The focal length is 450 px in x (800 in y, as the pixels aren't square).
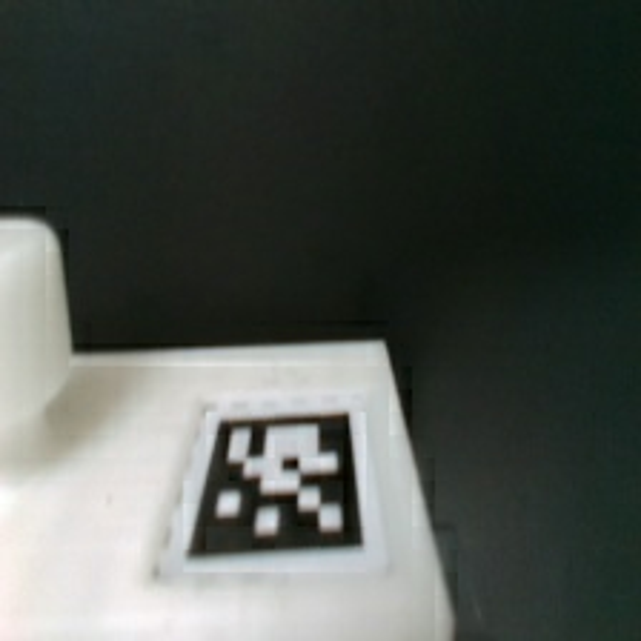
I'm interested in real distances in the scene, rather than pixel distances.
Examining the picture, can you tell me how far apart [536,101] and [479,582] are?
0.063 metres

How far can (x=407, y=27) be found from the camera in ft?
0.294

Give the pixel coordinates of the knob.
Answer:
[30, 316]

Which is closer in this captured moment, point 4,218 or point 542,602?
point 4,218

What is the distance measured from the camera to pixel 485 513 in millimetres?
107

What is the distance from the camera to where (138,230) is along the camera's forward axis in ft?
0.303

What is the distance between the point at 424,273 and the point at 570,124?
0.113 feet

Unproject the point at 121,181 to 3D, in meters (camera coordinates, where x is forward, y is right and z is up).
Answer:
(0.091, -0.041, 0.015)

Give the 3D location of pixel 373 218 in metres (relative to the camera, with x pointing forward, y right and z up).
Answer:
(0.095, 0.010, 0.011)

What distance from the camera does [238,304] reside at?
0.096 metres

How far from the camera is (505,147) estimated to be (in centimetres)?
9.5

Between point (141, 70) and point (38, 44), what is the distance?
1.9cm

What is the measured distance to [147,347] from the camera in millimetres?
96

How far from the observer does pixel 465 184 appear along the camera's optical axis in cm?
9.5

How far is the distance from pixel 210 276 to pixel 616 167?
0.286 feet

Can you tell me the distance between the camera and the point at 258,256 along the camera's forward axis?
0.095 m
